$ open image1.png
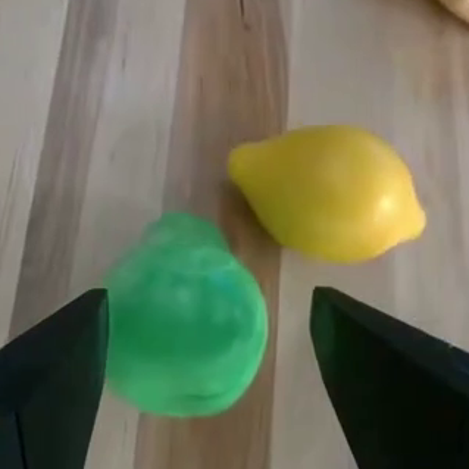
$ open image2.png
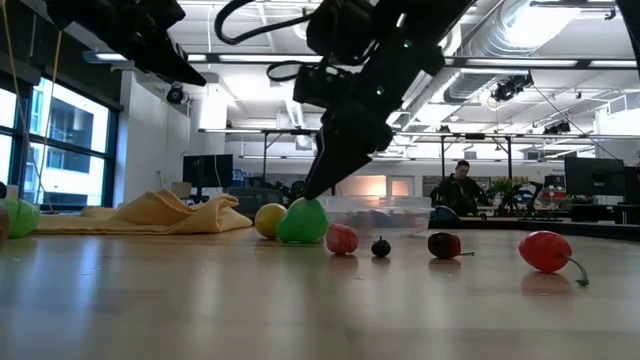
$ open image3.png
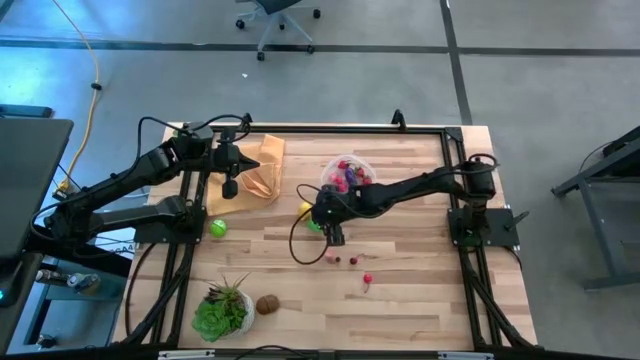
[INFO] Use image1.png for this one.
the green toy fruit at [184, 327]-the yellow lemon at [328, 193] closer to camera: The green toy fruit.
